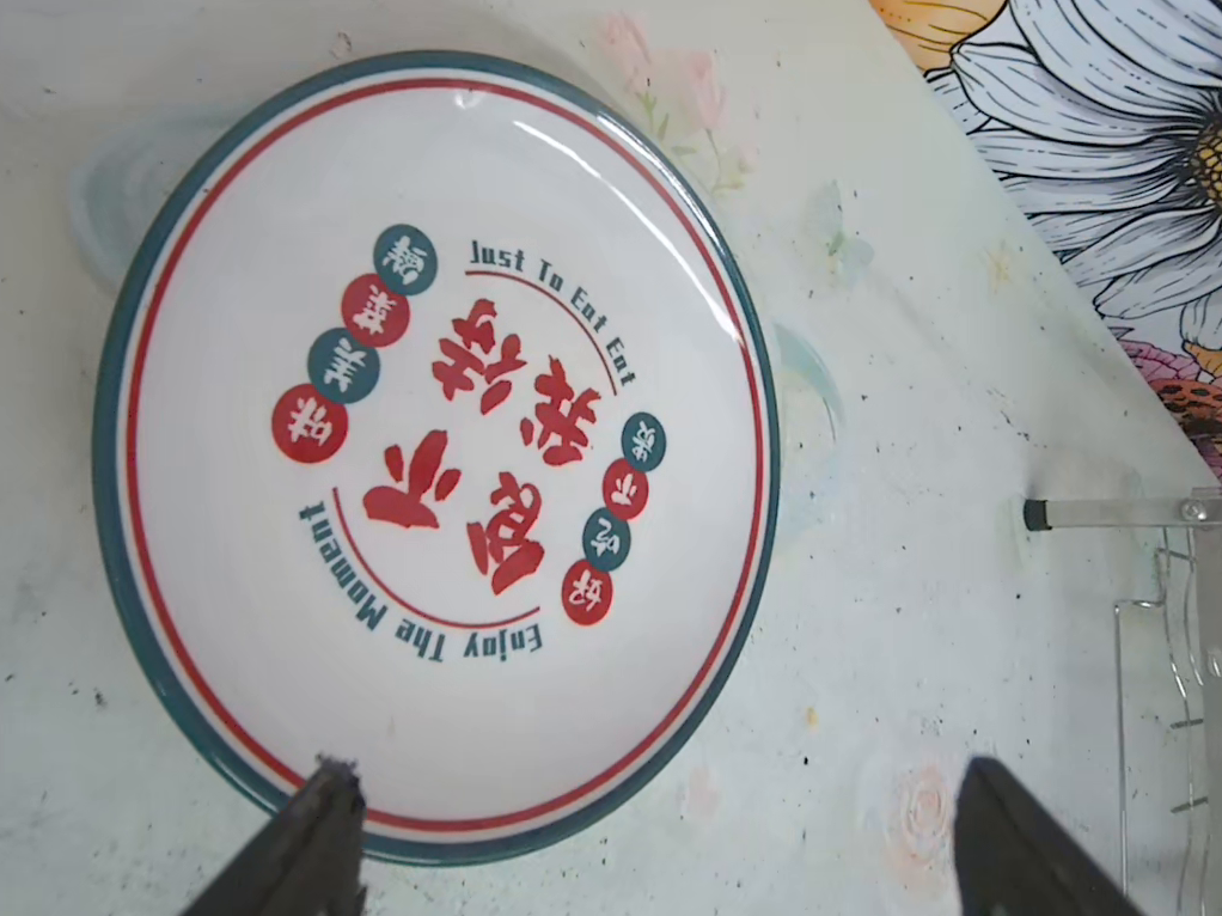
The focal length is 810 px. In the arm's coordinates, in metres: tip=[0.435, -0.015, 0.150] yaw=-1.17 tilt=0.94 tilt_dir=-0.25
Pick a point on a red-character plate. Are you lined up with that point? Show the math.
Red-character plate: pixel (441, 447)
Spot straight below the gripper: (309, 690)
Error right in the image ≈ 0.031 m
Error up in the image ≈ 0.056 m
Image right, in the arm's axes = (cos(yaw), sin(yaw)) = (cos(-1.17), sin(-1.17)) = (0.390, -0.921)
Image up, in the arm's axes = (-sin(yaw), cos(yaw)) = (0.921, 0.390)
Move = error right · image right + error up · image up = 0.031 · (0.390, -0.921) + 0.056 · (0.921, 0.390) = (0.064, -0.007) m
New position = tip + move = (0.435, -0.015) + (0.064, -0.007) = (0.499, -0.022) m
Distance to move = √(0.064² + (-0.007)²) = 0.064 m
Lined up (within 0.02 m)? 0.064 ≥ 0.02, so no
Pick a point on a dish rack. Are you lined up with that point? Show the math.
Dish rack: pixel (1214, 606)
Spot straight below the gripper: (309, 690)
Error right in the image ≈ 0.381 m
Error up in the image ≈ 0.006 m
Image right, in the arm's axes = (cos(yaw), sin(yaw)) = (cos(-1.17), sin(-1.17)) = (0.390, -0.921)
Image up, in the arm's axes = (-sin(yaw), cos(yaw)) = (0.921, 0.390)
Move = error right · image right + error up · image up = 0.381 · (0.390, -0.921) + 0.006 · (0.921, 0.390) = (0.154, -0.349) m
New position = tip + move = (0.435, -0.015) + (0.154, -0.349) = (0.589, -0.364) m
Distance to move = √(0.154² + (-0.349)²) = 0.381 m
Lined up (within 0.02 m)? 0.381 ≥ 0.02, so no
